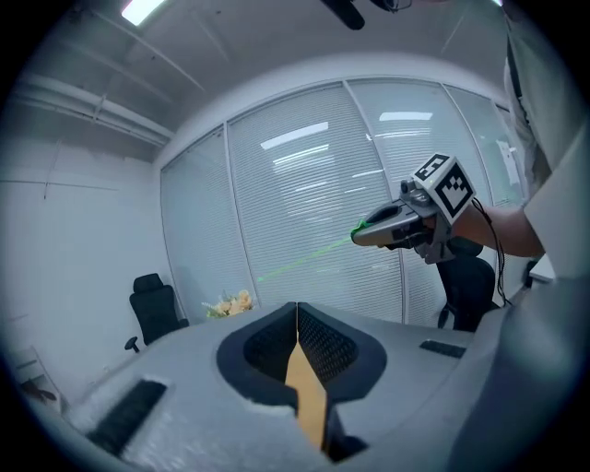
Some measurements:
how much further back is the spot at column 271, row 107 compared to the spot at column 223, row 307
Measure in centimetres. Roughly 48.2cm
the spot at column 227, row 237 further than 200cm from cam No
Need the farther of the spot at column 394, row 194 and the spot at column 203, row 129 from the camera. The spot at column 203, row 129
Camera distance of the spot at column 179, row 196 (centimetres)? Roughly 115.7cm
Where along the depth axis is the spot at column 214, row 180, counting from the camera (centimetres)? Roughly 105.3cm
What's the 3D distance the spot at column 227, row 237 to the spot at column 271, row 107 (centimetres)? Roughly 115.9cm
